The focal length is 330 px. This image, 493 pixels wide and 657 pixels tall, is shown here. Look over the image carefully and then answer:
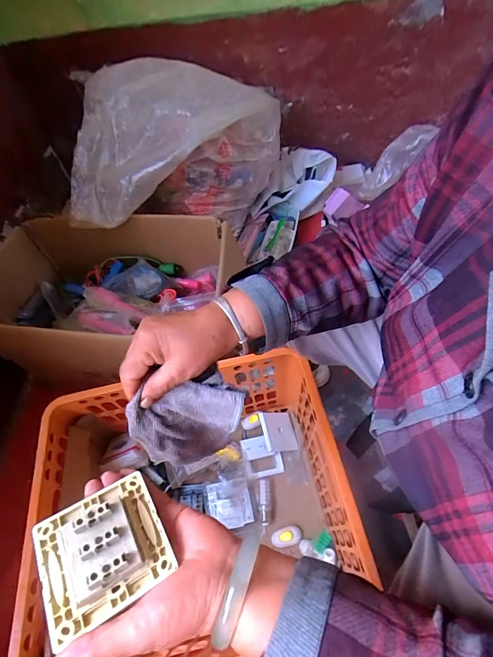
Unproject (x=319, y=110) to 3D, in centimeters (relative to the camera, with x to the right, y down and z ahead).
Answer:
(23.7, -70.4, 107.3)

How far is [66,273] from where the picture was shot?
96.2cm

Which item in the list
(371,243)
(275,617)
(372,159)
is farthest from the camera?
(372,159)

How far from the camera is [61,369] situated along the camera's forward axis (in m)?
0.785

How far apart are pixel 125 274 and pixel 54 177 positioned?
0.699m

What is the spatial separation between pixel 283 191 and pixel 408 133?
0.410 meters

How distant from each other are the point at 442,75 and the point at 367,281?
1058mm

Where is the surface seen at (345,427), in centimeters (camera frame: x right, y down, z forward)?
(23.8, 23.8, 79.5)

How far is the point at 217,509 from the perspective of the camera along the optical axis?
68.4 cm

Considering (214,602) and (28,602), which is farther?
(28,602)

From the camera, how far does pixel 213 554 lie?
0.252m

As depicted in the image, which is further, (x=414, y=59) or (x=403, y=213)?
(x=414, y=59)

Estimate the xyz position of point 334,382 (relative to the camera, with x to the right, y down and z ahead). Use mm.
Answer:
(225, 138, 848)

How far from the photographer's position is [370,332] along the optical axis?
1.431ft

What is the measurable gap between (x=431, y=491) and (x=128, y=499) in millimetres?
248

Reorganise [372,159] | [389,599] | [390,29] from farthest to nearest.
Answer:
1. [372,159]
2. [390,29]
3. [389,599]

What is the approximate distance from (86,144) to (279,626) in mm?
901

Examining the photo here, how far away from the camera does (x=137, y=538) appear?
10.09 inches

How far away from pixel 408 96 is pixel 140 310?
1.038 metres

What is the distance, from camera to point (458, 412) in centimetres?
23.8

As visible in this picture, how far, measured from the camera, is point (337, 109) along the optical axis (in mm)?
1072

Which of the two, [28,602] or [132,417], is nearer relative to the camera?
[132,417]

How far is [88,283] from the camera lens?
92.2 cm
